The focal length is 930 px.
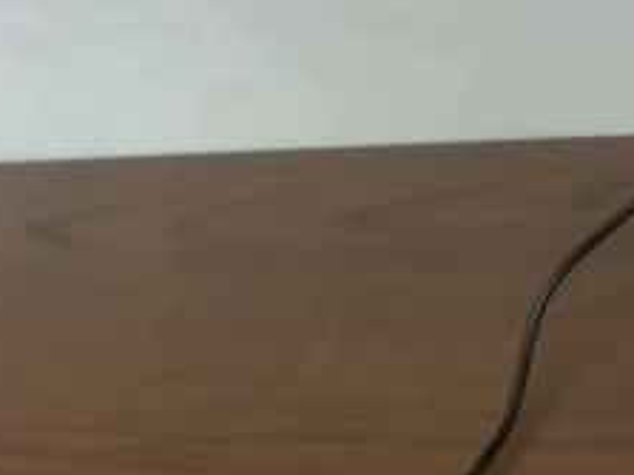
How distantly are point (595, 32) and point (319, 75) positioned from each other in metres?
0.182

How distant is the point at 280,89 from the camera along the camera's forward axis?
2.089ft

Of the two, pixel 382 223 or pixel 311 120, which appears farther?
pixel 311 120

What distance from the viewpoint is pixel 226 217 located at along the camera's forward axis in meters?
0.569

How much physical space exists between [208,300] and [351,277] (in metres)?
0.073

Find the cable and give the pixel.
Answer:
[521,382]

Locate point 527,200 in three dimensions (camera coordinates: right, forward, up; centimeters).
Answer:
(12.5, 53.2, 2.2)

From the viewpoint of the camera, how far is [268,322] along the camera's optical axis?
0.459 m

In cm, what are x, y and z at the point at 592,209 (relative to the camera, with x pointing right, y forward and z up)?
(15.7, 50.9, 1.7)

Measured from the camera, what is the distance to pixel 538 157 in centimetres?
57.8

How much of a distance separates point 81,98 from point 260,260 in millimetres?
229

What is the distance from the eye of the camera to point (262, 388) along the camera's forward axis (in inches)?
16.23

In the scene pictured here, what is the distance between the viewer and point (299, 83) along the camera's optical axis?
24.84 inches

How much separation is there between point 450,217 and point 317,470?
0.210 m

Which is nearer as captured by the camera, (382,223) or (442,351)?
(442,351)

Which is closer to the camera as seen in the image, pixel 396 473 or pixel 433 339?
pixel 396 473

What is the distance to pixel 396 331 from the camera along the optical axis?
0.433m

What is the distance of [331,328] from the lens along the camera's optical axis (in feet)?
1.460
